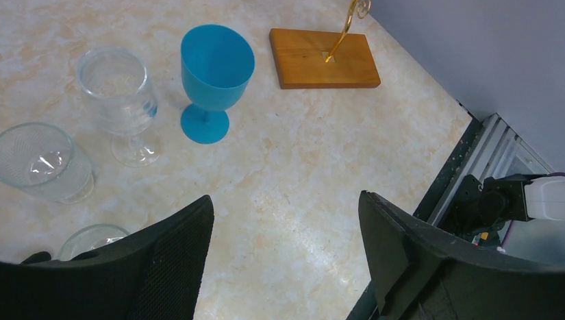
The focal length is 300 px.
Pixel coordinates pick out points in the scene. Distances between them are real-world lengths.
Work out how far the point at [68, 276] is from the point at [546, 189].
54.5 cm

Which is the closer of the two, the point at [546, 189] or the point at [311, 35]?
the point at [546, 189]

how far the point at [311, 35] from the point at [229, 116]
24.0 cm

Depth check: which is nearer the camera, the point at [229, 116] or the point at [454, 145]?
the point at [229, 116]

What depth does the camera see the point at [342, 72] at?
57.4 cm

If you measured from the camera, would the point at [561, 41] or the point at [68, 276] be closer?
the point at [68, 276]

